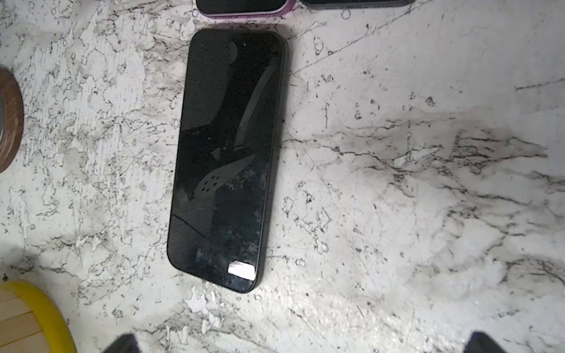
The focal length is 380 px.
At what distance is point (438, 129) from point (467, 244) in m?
0.054

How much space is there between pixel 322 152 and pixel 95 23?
21.3cm

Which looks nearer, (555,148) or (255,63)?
(555,148)

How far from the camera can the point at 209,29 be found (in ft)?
0.775

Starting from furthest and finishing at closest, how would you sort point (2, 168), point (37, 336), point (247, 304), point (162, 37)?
point (2, 168) → point (37, 336) → point (162, 37) → point (247, 304)

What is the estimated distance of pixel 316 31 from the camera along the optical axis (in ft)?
0.702

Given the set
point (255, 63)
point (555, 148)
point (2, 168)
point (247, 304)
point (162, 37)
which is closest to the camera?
point (555, 148)

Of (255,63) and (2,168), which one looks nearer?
(255,63)

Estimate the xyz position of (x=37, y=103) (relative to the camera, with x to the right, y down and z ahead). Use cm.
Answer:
(-20.8, -5.9, 33.0)

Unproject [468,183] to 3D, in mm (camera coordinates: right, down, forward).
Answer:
(90, 2, 181)

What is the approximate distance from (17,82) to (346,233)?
0.319 meters

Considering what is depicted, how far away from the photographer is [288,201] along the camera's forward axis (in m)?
0.227

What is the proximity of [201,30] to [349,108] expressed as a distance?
109mm

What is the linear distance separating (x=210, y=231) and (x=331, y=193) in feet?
0.265

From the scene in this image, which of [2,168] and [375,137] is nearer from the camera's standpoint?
[375,137]

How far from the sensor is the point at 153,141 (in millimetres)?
273

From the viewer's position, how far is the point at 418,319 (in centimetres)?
19.5

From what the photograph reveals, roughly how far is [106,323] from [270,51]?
0.738ft

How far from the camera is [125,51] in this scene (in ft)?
0.928

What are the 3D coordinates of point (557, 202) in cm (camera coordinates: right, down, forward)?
(12.3, 1.1, 16.5)

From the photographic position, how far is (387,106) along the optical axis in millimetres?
197

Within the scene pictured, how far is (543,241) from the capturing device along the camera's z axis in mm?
168

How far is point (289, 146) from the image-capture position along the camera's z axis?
0.225 metres
